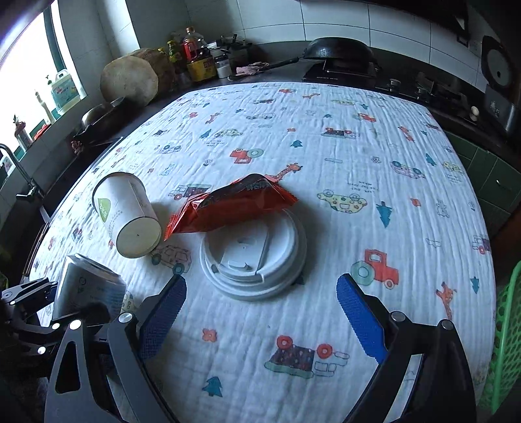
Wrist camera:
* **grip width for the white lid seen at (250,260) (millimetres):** 86
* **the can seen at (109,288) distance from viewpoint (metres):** 0.115
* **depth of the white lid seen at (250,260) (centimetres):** 14.7
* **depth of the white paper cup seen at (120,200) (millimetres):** 161
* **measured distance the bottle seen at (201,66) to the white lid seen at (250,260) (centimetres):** 86.9
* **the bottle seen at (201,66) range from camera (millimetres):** 632
